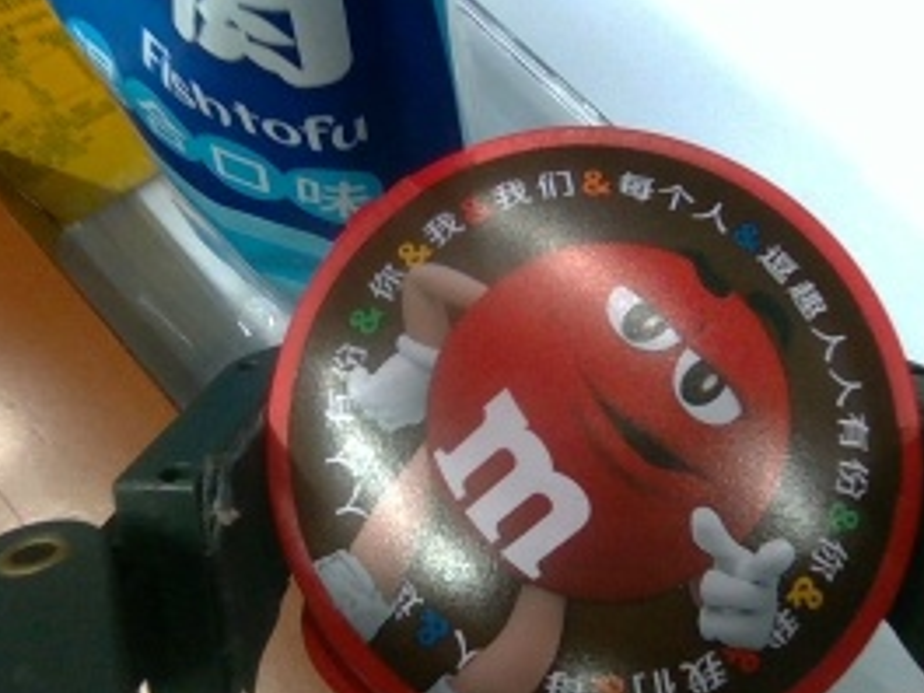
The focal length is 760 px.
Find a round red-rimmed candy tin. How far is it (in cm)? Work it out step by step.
Location: (593, 404)
Opposite edges: (271, 451), (918, 451)
Size in the image = 918 - 271 = 647 px
Real size ≈ 6.6 cm
Distance = focal length × real size / size in the image = 760 × 6.6 / 647 = 7.8 cm
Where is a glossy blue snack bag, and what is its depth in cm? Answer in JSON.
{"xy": [264, 43], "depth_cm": 8.8}
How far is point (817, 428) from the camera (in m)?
0.078
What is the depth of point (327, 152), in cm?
10.7
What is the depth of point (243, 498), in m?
0.074
